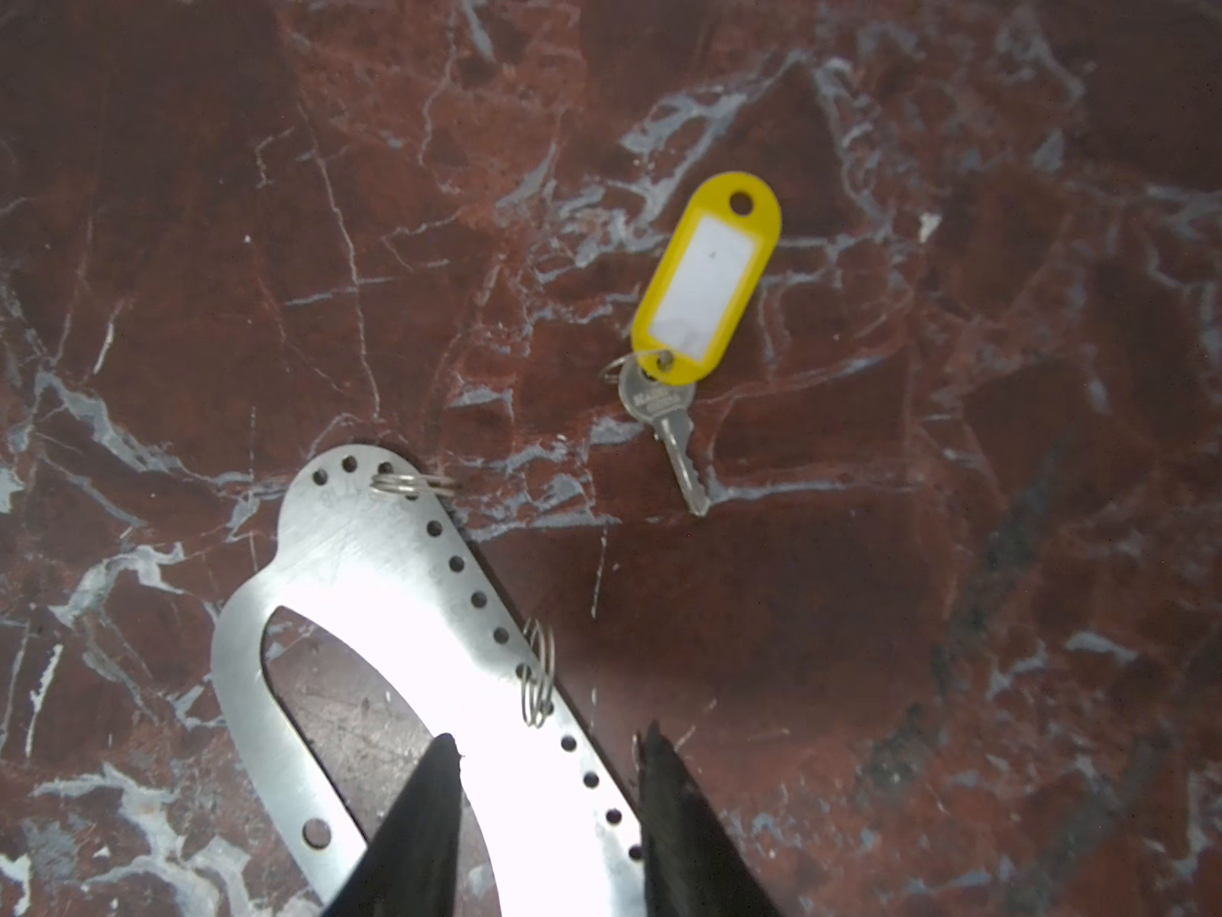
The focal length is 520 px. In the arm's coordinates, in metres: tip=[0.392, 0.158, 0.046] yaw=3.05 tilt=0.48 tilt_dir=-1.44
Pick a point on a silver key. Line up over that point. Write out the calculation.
Silver key: at (678, 445)
Spot straight below the gripper: (554, 676)
Gap right in the image ≈ 0.030 m
Gap up in the image ≈ 0.055 m
Image right, in the arm's axes = (cos(yaw), sin(yaw)) = (cos(3.05), sin(3.05)) = (-0.996, 0.091)
Image up, in the arm's axes = (-sin(yaw), cos(yaw)) = (-0.091, -0.996)
Move = gap right × image right + gap up × image up = 0.030 × (-0.996, 0.091) + 0.055 × (-0.091, -0.996) = (-0.035, -0.052) m
Goal = tip + move = (0.392, 0.158) + (-0.035, -0.052) = (0.357, 0.106) m
Length of the move = √((-0.035)² + (-0.052)²) = 0.063 m
Lined up before moving (within 0.02 m)? 0.063 ≥ 0.02, so no
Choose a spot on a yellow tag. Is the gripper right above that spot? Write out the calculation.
Yellow tag: at (705, 273)
Spot straight below the gripper: (554, 676)
Gap right in the image ≈ 0.036 m
Gap up in the image ≈ 0.092 m
Image right, in the arm's axes = (cos(yaw), sin(yaw)) = (cos(3.05), sin(3.05)) = (-0.996, 0.091)
Image up, in the arm's axes = (-sin(yaw), cos(yaw)) = (-0.091, -0.996)
Move = gap right × image right + gap up × image up = 0.036 × (-0.996, 0.091) + 0.092 × (-0.091, -0.996) = (-0.044, -0.088) m
Goal = tip + move = (0.392, 0.158) + (-0.044, -0.088) = (0.348, 0.070) m
Length of the move = √((-0.044)² + (-0.088)²) = 0.098 m
Lined up (within 0.02 m)? 0.098 ≥ 0.02, so no
